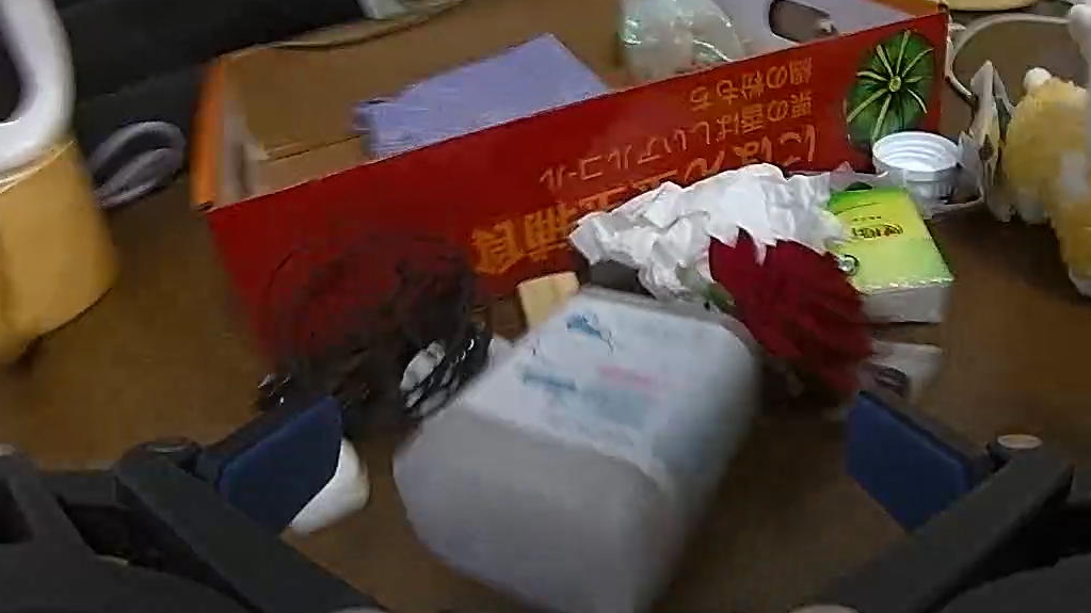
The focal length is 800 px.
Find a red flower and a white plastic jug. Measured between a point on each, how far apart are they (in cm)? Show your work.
Red flower: pixel (787, 308), depth ≈ 21.5 cm
White plastic jug: pixel (590, 447), depth ≈ 16.9 cm
Gap in the image plane ≈ 5.9 cm
Depth gap = 21.5 - 16.9 = 4.6 cm
Distance = √(gap in the image plane² + depth gap²) = √(5.9² + 4.6²) = 7.5 cm
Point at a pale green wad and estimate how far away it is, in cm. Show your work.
Position in the image: (675, 20)
Edge pixels: (619, 43), (722, 10)
Span in the image = √((722 - 619)² + (43 - 10)²) = 108 px
True span ≈ 6.4 cm
Distance = focal length × true span / span in the image = 800 × 6.4 / 108 = 47.4 cm
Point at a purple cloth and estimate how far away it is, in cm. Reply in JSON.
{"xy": [483, 95], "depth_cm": 44.9}
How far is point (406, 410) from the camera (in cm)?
24.6
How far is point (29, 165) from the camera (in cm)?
30.2
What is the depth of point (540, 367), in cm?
19.7
